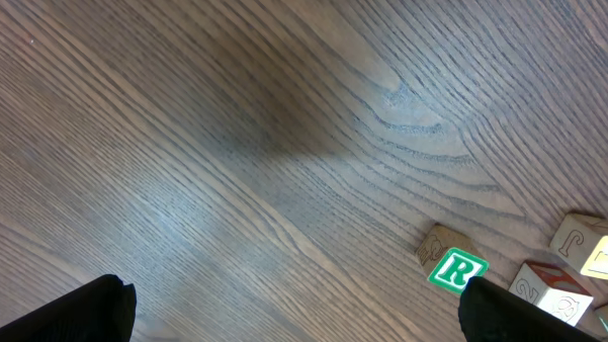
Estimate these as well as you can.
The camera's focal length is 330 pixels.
The cube at (543, 284) lies roughly 22.1 cm from the fingertips.
